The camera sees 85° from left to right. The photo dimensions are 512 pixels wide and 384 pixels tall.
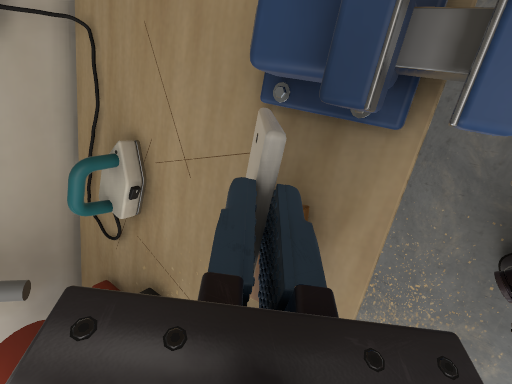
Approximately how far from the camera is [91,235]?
2.159ft

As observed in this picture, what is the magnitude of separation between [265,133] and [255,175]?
0.068 ft

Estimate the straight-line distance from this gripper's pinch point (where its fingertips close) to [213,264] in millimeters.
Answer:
54

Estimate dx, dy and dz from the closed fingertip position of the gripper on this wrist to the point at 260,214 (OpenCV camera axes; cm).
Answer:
(0.1, 0.0, -0.6)

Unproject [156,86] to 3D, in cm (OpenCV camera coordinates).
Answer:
(-16.1, -17.0, 44.8)

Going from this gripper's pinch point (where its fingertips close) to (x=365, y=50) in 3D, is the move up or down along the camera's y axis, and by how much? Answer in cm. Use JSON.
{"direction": "up", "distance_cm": 9.3}

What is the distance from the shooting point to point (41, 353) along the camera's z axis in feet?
0.164

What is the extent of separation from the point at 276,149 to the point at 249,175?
0.183ft

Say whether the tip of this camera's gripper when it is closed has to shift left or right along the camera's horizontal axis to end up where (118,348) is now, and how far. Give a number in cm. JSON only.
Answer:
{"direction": "left", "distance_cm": 2.7}

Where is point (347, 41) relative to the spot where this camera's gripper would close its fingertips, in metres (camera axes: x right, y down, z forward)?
(0.054, -0.100, 0.036)

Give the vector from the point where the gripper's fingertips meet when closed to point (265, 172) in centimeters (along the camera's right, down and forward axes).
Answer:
(0.3, -1.8, -1.4)

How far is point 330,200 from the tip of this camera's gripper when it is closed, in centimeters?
21.3

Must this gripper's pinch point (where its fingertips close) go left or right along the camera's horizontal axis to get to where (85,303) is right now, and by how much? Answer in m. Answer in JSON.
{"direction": "left", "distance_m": 0.037}

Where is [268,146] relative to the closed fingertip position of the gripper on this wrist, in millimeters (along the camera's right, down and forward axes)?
(4, -28, -18)

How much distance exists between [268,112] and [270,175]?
0.204ft

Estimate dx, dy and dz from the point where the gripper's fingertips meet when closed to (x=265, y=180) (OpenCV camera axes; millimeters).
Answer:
(3, -15, -12)

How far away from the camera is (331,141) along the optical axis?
312 mm

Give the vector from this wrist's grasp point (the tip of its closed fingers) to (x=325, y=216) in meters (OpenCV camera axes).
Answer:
(0.082, 0.020, 0.201)

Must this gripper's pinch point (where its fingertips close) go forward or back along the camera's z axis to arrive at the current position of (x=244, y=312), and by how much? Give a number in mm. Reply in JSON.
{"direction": "back", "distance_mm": 67}

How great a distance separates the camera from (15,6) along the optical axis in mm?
445
